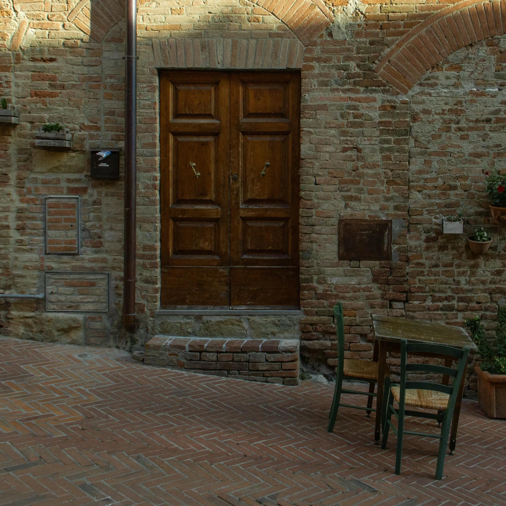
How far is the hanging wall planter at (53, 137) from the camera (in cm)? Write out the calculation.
Edges: (35, 136), (72, 136)
Real span ≈ 36.2 cm
Span in the image = 72 - 35 = 37 px
Focal length ≈ 620 px
Depth = focal length * real span / span in the image = 620 * 36.2 / 37 = 606.6 cm
